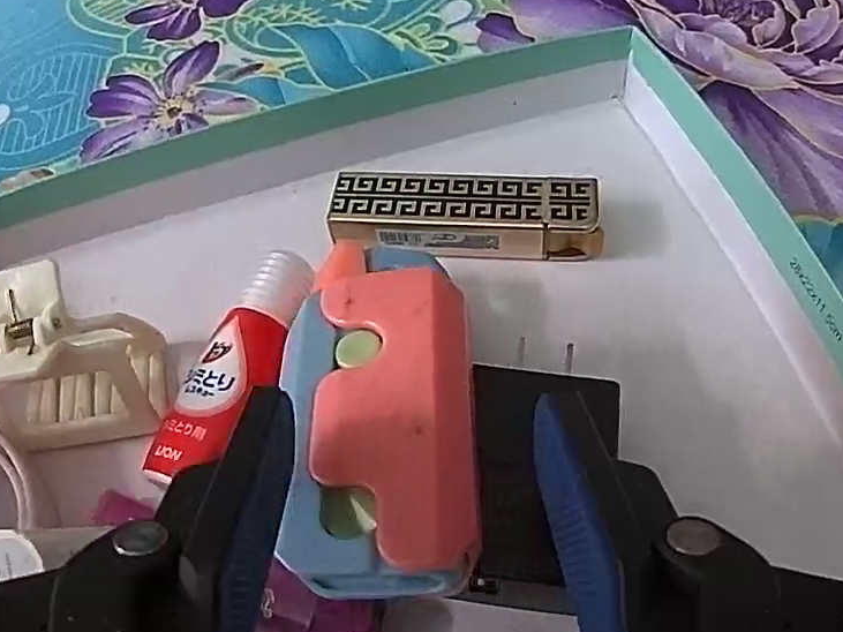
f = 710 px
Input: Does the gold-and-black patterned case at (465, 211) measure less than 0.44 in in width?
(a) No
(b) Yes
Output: (a) No
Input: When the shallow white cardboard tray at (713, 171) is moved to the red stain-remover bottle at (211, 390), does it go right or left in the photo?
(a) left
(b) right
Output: (a) left
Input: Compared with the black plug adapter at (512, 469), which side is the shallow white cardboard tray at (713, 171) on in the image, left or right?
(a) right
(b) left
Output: (a) right
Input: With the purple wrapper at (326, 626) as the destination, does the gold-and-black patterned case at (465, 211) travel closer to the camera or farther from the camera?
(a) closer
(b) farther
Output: (a) closer
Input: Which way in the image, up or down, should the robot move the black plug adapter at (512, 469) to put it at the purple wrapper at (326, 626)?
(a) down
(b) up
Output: (a) down
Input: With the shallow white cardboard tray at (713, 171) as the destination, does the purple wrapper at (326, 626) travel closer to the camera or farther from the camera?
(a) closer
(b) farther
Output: (b) farther
